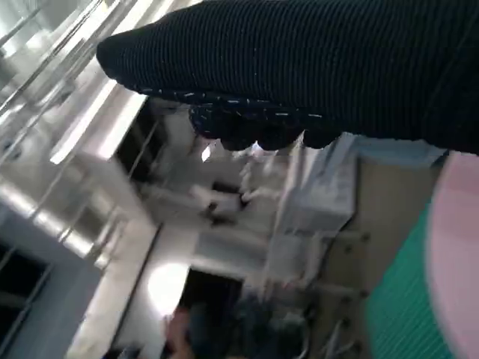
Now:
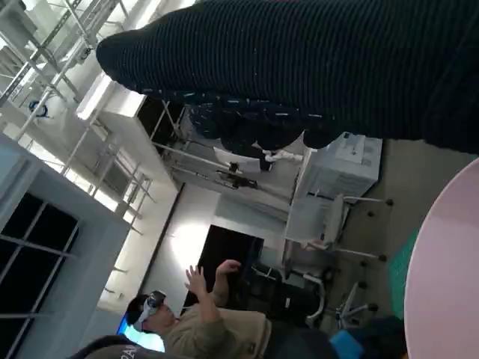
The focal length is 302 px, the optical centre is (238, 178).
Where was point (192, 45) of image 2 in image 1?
moved
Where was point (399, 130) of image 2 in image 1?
on the gripper
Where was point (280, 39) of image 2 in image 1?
moved
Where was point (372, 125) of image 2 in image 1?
on the gripper
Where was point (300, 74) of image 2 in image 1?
on the gripper
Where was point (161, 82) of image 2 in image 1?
on the gripper
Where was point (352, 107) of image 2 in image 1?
on the gripper
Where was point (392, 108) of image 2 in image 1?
on the gripper
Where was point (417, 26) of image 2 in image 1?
on the gripper
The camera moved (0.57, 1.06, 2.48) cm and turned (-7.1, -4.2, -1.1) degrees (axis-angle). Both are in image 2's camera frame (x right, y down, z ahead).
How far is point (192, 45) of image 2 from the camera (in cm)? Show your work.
Match in image 1: it moved, so can't triangulate
Depth ≈ 9.3 cm
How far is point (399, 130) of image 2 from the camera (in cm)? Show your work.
Match in image 1: it moves with the camera, so can't triangulate
Depth ≈ 8.1 cm
